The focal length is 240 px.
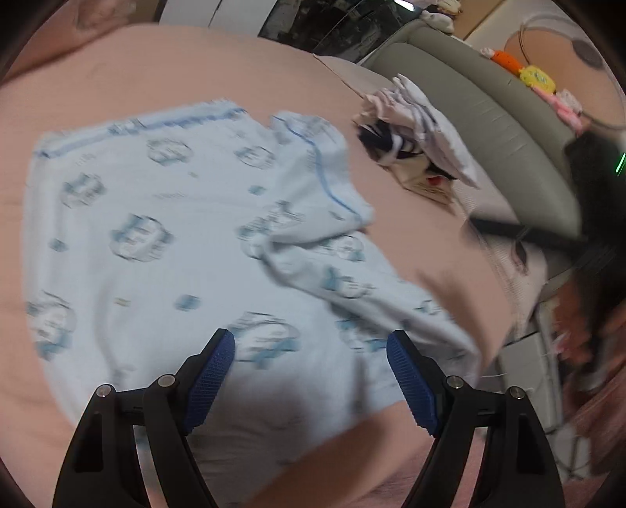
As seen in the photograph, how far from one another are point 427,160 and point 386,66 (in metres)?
0.977

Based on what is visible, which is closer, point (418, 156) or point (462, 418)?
point (462, 418)

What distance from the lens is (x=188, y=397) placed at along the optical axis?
62mm

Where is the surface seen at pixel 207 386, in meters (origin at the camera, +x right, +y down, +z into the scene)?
(-0.040, 0.048, 0.078)

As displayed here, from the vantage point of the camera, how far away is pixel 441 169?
1.155 feet

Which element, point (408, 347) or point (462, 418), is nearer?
point (462, 418)

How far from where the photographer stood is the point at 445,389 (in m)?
0.066

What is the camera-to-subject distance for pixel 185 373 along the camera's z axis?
0.240ft

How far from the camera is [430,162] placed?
1.167 feet

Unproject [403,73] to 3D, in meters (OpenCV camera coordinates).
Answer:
(0.441, -0.905, 0.822)

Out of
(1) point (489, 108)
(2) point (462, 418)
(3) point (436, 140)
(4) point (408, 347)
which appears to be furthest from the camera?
(1) point (489, 108)

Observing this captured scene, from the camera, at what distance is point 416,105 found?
309 mm

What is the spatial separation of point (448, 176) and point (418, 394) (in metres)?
0.427

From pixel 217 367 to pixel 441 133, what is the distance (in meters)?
0.403

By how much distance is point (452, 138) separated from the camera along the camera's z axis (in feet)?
0.986

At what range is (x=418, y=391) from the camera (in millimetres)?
74

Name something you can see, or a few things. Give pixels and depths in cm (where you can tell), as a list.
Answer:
- grey-green padded headboard (489, 129): 64.1 cm
- pink bed (157, 70)
- light blue garment (157, 242)

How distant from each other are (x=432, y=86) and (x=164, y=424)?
48.47 inches
